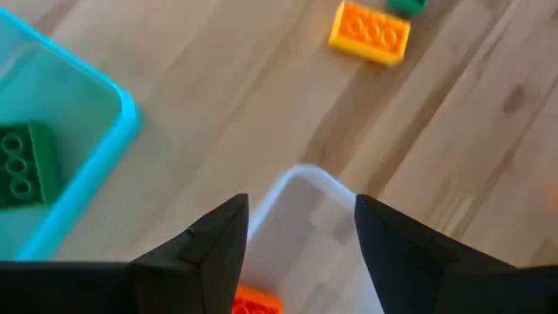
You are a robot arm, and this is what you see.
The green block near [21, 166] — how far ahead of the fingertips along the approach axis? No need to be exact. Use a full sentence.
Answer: Only counting the approach direction, the green block near [21, 166] is forward of the fingertip plane by 10cm.
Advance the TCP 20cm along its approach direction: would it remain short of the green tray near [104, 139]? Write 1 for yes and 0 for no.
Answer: 0
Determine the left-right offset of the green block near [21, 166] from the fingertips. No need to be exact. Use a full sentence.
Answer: The lateral move that lines the hand up with the green block near [21, 166] is 21cm to the left.
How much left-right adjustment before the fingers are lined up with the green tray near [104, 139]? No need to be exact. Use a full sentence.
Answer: The lateral move that lines the hand up with the green tray near [104, 139] is 16cm to the left.
